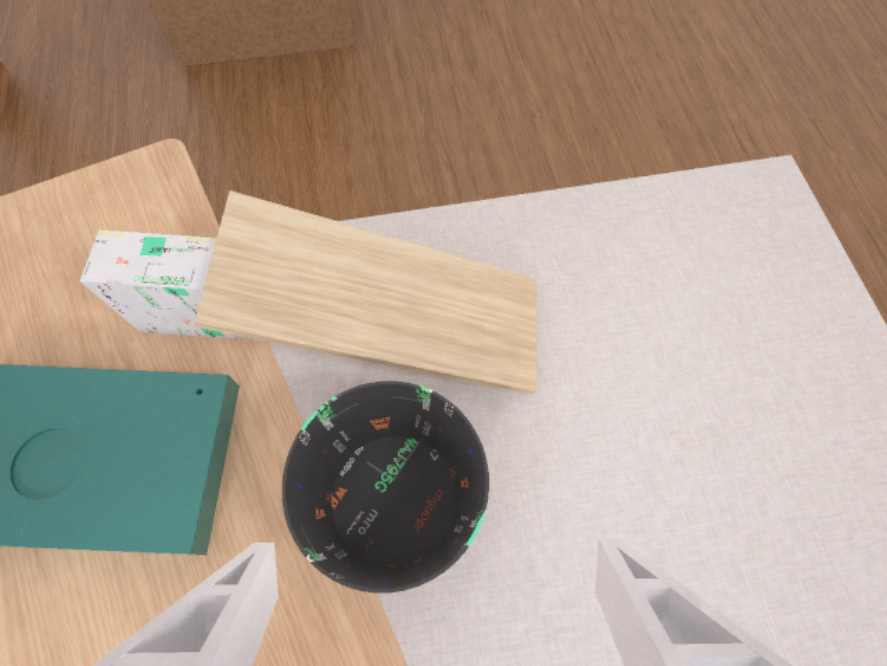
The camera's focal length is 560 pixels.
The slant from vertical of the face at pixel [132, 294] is 0 degrees.
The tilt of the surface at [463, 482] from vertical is 14 degrees.
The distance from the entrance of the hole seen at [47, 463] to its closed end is 0.003 m.
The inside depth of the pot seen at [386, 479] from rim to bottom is 0.087 m.
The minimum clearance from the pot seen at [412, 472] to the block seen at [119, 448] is 0.074 m.
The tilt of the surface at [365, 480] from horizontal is 0 degrees.
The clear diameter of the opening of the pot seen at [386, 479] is 0.119 m.
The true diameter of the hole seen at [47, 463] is 0.049 m.
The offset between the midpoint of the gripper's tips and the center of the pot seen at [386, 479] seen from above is 0.058 m.
